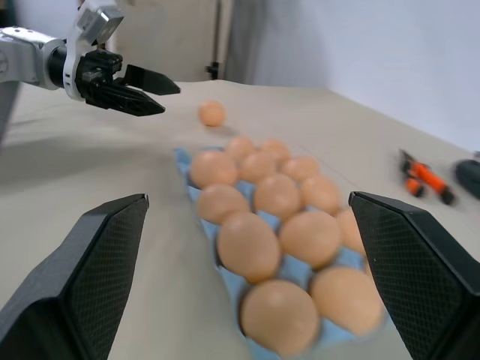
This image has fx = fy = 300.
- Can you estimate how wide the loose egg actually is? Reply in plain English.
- 4.5 cm
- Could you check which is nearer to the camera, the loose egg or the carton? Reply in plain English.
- It looks like the carton is nearer.
